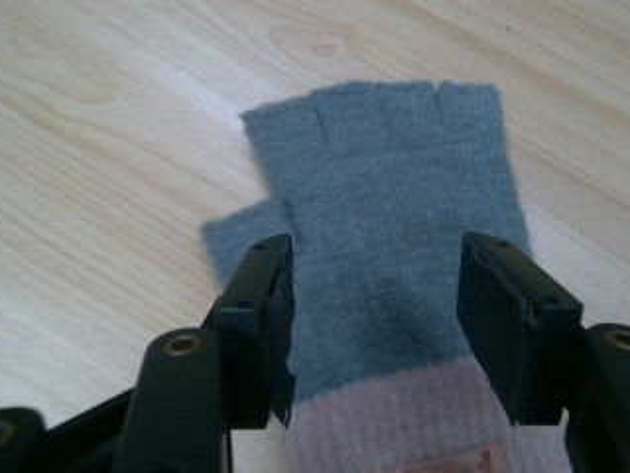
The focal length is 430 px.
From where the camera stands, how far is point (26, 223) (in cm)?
15.7

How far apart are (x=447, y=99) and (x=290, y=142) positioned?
64 mm

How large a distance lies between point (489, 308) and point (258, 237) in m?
0.09

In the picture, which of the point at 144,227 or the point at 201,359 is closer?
the point at 201,359

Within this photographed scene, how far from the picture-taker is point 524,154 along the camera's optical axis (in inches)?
6.33

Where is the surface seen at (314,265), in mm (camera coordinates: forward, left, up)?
(150, 0, -10)

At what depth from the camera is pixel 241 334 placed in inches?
2.79

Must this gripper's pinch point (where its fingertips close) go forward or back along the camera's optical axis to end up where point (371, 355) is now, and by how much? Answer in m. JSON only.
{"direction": "forward", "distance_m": 0.030}

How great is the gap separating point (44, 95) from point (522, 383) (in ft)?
0.62

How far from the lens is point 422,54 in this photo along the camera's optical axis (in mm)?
172

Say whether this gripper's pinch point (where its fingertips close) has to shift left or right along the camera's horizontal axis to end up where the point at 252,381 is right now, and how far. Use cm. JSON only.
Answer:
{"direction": "left", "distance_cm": 2.6}

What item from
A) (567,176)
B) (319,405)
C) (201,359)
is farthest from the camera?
(567,176)

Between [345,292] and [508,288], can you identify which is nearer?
[508,288]

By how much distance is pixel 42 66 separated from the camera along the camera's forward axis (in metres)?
0.17

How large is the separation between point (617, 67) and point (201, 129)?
0.562 ft

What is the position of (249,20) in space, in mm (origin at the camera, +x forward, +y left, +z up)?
(179, 27, 89)

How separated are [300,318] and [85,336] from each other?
7.1 cm

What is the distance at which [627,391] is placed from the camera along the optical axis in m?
0.05

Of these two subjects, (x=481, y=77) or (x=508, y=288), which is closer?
(x=508, y=288)

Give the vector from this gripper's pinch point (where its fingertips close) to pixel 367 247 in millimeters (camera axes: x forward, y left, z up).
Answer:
(39, -3, 3)

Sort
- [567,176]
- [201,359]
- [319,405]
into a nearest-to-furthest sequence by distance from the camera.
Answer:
[201,359] → [319,405] → [567,176]

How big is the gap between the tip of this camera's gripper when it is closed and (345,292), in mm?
38

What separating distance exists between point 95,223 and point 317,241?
7.9 cm

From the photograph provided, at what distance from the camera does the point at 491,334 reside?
0.268ft

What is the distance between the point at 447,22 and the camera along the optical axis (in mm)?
176

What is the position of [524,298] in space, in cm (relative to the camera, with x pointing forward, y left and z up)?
(7.0, -3.5, -1.0)

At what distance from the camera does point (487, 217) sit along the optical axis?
15.3 centimetres
